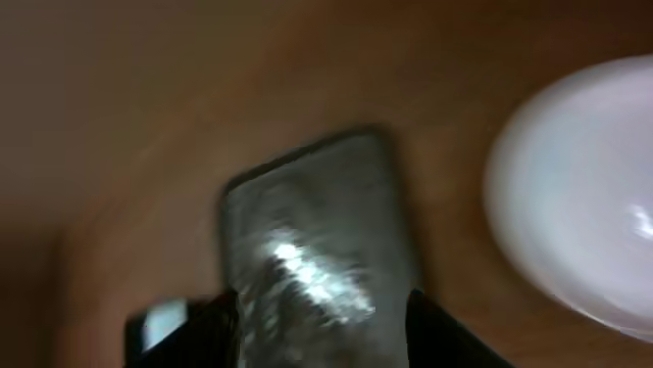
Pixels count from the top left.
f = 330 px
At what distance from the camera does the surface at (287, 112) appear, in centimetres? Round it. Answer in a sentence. Relative to the camera, the surface at (287, 112) sits at a depth of 48 cm.
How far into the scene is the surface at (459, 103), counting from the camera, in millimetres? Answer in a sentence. The z-distance from the camera to the surface at (459, 103) is 341 mm.
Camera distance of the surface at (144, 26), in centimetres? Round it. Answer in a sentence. The z-distance from the camera to the surface at (144, 26) is 47 cm.
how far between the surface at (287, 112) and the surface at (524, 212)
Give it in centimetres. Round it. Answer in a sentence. Measured point to point, the surface at (287, 112) and the surface at (524, 212) are 33 cm apart.
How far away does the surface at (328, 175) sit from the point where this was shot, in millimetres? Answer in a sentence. Along the camera's viewing axis, the surface at (328, 175) is 422 mm out.
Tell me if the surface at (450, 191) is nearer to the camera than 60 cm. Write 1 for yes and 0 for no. 1
